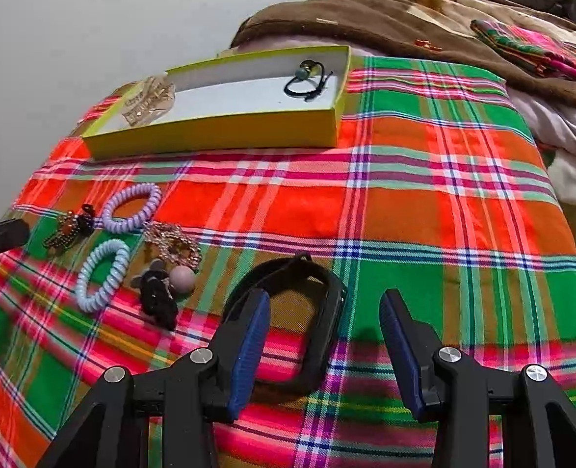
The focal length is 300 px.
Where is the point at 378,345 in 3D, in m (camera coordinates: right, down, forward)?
(0.040, 0.051, 0.125)

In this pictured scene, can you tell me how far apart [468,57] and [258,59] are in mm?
337

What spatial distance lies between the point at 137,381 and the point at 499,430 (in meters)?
0.14

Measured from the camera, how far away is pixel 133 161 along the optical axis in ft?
0.86

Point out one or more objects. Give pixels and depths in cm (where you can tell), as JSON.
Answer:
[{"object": "yellow-green tray", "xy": [207, 133], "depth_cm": 22.8}, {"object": "black hair tie", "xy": [308, 82]}, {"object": "blue coil tie", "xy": [102, 273]}, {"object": "rhinestone clip", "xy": [175, 244], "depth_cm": 17.8}, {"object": "grey ball", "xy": [182, 278], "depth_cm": 15.5}, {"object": "brown blanket", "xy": [399, 15], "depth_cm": 48.2}]

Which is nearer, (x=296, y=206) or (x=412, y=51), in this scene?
(x=296, y=206)

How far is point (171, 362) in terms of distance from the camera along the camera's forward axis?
13.7cm

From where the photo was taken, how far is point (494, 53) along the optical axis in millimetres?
393

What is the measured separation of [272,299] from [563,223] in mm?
188

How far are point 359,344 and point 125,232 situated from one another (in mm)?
173

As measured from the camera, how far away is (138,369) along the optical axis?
0.14 meters

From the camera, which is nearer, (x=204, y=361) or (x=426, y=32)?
(x=204, y=361)

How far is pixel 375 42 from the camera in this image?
401 mm

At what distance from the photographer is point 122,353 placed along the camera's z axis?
0.14 metres

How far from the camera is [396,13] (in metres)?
0.49

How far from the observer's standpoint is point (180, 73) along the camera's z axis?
0.34 m

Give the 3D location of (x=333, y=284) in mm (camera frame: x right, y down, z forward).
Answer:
(20, 23, 134)

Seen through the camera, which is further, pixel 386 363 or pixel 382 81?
pixel 382 81
